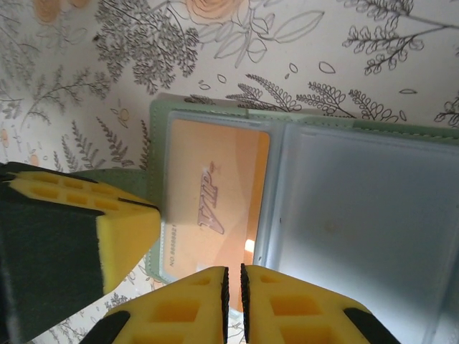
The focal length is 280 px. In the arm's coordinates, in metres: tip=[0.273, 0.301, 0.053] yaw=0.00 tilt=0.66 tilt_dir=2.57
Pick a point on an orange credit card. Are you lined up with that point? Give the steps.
Orange credit card: at (217, 161)
Spot straight below the gripper: (277, 246)
Error right in the image: about -0.030 m
Error up in the image: about 0.036 m
Image right, in the arm's axes = (cos(yaw), sin(yaw)) = (cos(0.00), sin(0.00)) = (1.000, 0.000)
Image up, in the arm's axes = (-sin(yaw), cos(yaw)) = (0.000, 1.000)
Move = error right * image right + error up * image up = -0.030 * (1.000, 0.000) + 0.036 * (0.000, 1.000) = (-0.030, 0.036) m
Goal = tip + move = (0.273, 0.301) + (-0.030, 0.036) = (0.243, 0.337) m
Length of the move = sqrt((-0.030)^2 + 0.036^2) = 0.047 m
Lined up (within 0.02 m)? 0.047 >= 0.02, so no
